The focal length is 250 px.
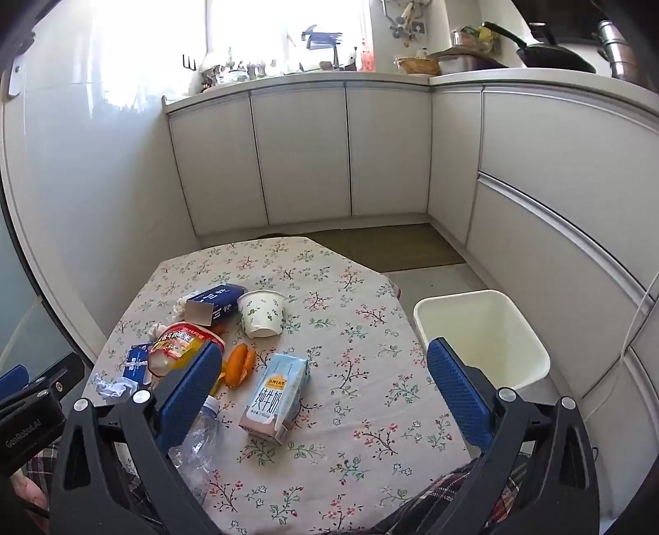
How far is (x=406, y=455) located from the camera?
227 mm

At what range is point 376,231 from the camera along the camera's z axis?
4.088ft

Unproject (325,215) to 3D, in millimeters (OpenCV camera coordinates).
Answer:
(0, -274, 1190)

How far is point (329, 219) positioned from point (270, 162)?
39.0 centimetres

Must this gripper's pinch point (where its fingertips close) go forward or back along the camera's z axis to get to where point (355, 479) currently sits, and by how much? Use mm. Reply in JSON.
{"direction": "forward", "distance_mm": 82}

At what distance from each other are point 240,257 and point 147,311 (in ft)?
0.87

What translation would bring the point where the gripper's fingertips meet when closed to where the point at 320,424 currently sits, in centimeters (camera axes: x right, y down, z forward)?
(-0.8, 15.2, 14.5)

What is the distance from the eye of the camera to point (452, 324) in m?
0.46

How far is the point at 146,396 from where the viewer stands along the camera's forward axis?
61mm

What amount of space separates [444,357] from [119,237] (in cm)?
87.5

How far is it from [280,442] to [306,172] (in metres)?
1.03

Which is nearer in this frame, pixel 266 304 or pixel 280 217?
pixel 266 304

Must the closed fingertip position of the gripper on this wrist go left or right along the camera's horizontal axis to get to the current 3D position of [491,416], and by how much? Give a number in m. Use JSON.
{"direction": "right", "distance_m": 0.050}

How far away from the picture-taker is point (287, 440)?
0.26 m

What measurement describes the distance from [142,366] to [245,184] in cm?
92.3

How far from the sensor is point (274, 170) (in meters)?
1.04

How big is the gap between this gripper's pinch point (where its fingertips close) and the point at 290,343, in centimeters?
27.5

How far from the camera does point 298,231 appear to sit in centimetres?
124.8

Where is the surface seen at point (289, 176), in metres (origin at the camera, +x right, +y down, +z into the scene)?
(-0.160, -0.426, 1.061)

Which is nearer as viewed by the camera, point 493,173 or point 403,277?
point 493,173

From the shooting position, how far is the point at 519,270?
591 millimetres

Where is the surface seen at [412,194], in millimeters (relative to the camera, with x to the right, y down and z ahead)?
(427, -383, 1154)

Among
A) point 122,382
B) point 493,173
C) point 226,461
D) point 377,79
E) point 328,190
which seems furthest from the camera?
point 328,190

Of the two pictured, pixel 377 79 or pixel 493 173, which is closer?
pixel 493 173

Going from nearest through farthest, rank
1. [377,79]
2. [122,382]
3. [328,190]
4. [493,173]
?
[122,382]
[493,173]
[377,79]
[328,190]

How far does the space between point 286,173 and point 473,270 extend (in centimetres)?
89.8

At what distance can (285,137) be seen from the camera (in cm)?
95.9
